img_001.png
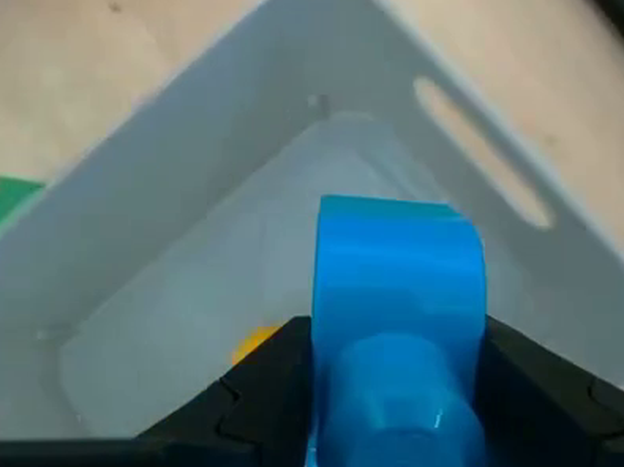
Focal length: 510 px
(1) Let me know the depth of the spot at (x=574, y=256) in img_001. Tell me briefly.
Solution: Around 137 mm.
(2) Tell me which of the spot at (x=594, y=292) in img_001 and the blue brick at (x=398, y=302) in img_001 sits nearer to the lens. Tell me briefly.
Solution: Looks like the blue brick at (x=398, y=302) in img_001.
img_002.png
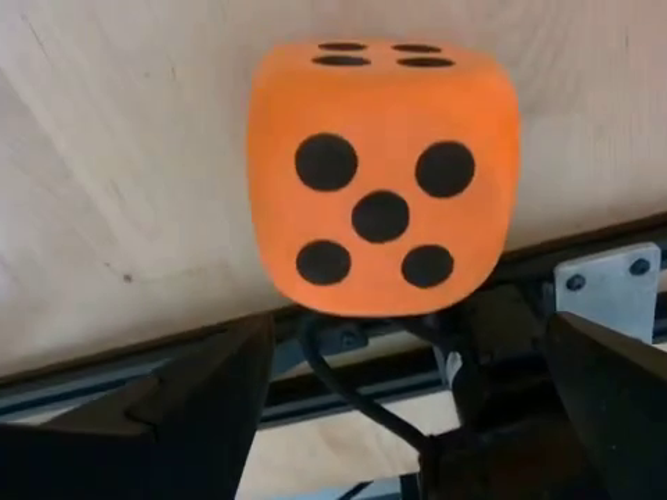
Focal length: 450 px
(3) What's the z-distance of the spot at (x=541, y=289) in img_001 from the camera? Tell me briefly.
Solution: It's 179 mm away.
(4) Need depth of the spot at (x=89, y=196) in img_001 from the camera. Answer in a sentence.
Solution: The camera is 154 mm from the spot at (x=89, y=196) in img_001.
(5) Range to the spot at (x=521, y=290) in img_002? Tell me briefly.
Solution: Approximately 213 mm.
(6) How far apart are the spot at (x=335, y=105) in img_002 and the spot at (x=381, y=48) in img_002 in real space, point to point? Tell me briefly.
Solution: Best guess: 55 mm.
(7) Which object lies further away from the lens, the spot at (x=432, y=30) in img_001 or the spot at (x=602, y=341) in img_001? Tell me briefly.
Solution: The spot at (x=432, y=30) in img_001 is deeper.
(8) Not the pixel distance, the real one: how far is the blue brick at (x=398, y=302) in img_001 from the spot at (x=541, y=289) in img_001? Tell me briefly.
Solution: 113 mm
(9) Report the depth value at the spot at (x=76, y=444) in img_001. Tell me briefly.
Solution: Somewhere near 36 mm.
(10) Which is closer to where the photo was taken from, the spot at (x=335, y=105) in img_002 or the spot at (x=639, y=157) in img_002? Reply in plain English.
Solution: The spot at (x=335, y=105) in img_002, by the look of it.
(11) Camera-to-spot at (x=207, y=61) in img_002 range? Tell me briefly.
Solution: 184 mm, roughly.
